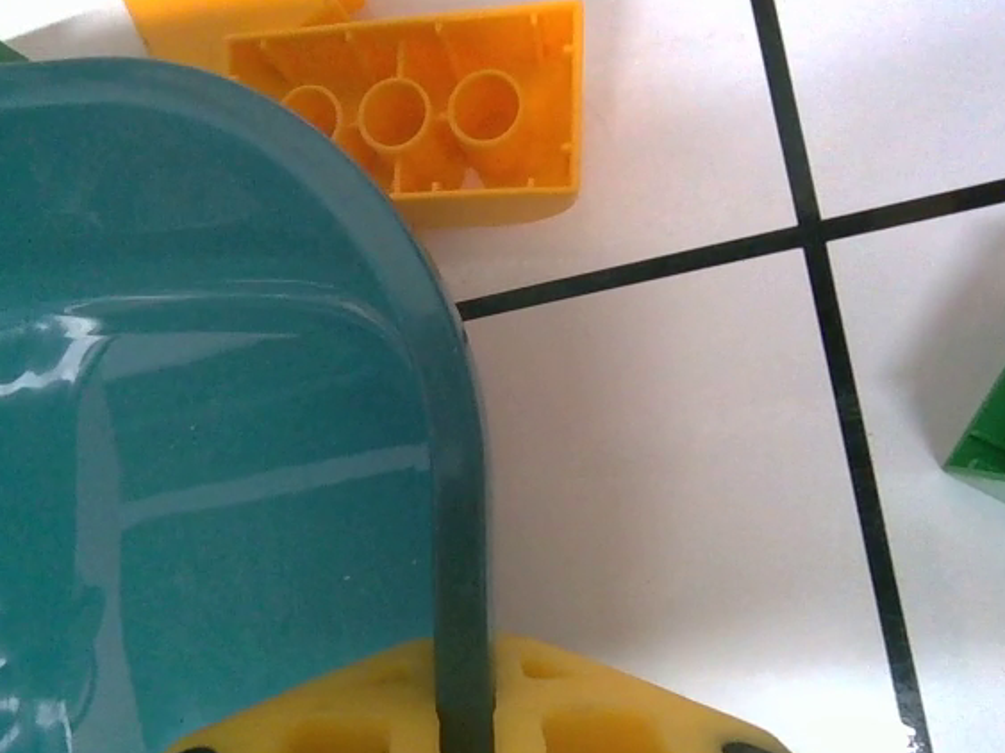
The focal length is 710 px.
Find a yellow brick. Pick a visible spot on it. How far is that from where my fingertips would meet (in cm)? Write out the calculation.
Where the fingertips would meet: pixel (464, 676), depth: about 9.3 cm
Yellow brick: pixel (413, 115), depth: about 12.7 cm
Forward = object depth - fingertip depth = 12.7 - 9.3 = 3.4 cm
Right of the fingertips: about -0.9 cm
Down from the fingertips: about -8.9 cm
Distance = sqrt(forward^2 + right^2 + down^2) = sqrt(3.4^2 + (-0.9)^2 + (-8.9)^2) = 9.6 cm
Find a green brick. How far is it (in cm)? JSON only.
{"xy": [996, 427], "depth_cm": 11.5}
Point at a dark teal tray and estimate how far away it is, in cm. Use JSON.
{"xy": [147, 427], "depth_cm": 14.5}
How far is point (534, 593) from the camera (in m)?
0.136
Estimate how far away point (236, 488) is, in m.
0.141
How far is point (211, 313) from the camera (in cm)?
14.0
